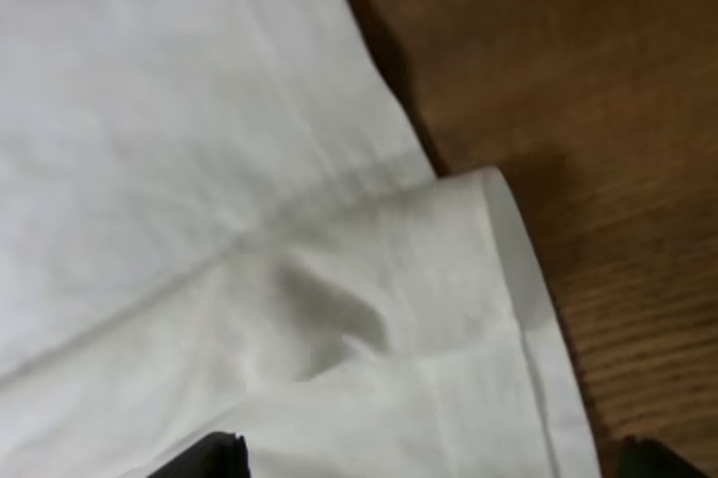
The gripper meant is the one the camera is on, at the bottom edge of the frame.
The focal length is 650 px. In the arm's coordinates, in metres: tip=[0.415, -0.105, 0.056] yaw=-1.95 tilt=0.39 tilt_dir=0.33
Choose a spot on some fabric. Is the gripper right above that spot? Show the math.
Fabric: pixel (143, 251)
Where the gripper would land: (505, 332)
Gap right in the picture ≈ -0.107 m
Gap up in the picture ≈ 0.014 m
Picture right, in the arm's axes = (cos(yaw), sin(yaw)) = (cos(-1.95), sin(-1.95)) = (-0.370, -0.929)
Picture up, in the arm's axes = (-sin(yaw), cos(yaw)) = (0.929, -0.370)
Move = gap right × picture right + gap up × picture up = -0.107 × (-0.370, -0.929) + 0.014 × (0.929, -0.370) = (0.053, 0.094) m
Target = tip + move = (0.415, -0.105) + (0.053, 0.094) = (0.468, -0.011) m
Distance to move = √(0.053² + 0.094²) = 0.108 m
Lined up (within 0.02 m)? 0.108 ≥ 0.02, so no
